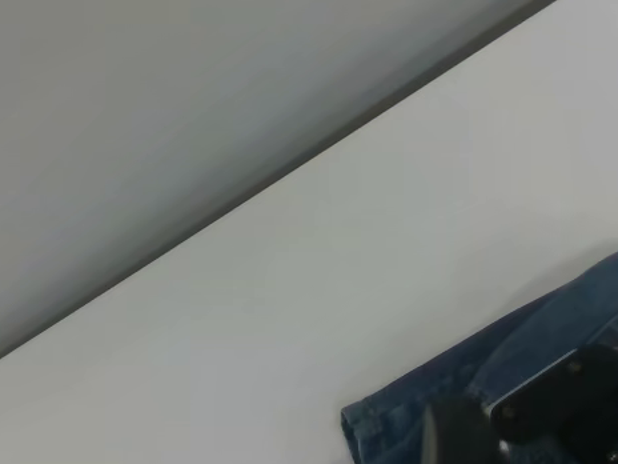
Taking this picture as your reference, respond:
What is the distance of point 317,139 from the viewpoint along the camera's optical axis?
0.669 metres

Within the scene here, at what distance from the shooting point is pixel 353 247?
56.8cm

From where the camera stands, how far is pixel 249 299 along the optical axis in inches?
22.54

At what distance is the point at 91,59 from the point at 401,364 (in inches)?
10.40

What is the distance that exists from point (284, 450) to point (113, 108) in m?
0.239

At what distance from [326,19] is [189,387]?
0.873 feet

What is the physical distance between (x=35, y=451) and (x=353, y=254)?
0.259m

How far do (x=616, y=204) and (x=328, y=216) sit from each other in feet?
0.620

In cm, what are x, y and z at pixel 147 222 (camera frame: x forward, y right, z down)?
(61.5, -12.2, -0.8)

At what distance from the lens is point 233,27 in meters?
0.511

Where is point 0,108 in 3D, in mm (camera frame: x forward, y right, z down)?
(452, -170, -68)

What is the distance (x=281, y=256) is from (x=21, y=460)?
0.748 ft

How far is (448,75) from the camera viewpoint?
621 mm

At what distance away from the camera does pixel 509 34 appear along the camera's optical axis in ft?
2.055

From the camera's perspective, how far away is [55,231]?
560 millimetres

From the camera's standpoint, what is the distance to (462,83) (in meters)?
0.601

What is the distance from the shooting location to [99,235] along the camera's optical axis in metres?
0.592

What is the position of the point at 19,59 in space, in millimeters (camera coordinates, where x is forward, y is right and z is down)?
(435, -153, -91)
